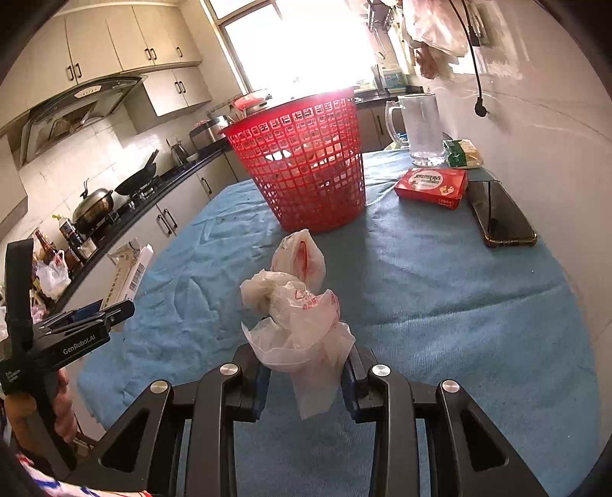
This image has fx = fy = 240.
Prompt: How far away does the spot at x=224, y=164 sit from the point where this was shot in cm?
Response: It's about 155.1 cm away.

Prompt: Compute the depth of the spot at x=428, y=212 in camera coordinates. Give it in cm.
Response: It's roughly 28.6 cm from the lens.

Prompt: What's the distance to the spot at x=231, y=344 from the camera position in cm?
Response: 22.9 cm from the camera.

Prompt: Tell me the distance from the viewpoint to the spot at x=206, y=282. Give it in cm.
Response: 33.2 cm or so.

Prompt: distance camera the spot at x=233, y=371
Give it in cm.
Response: About 7.6 cm.

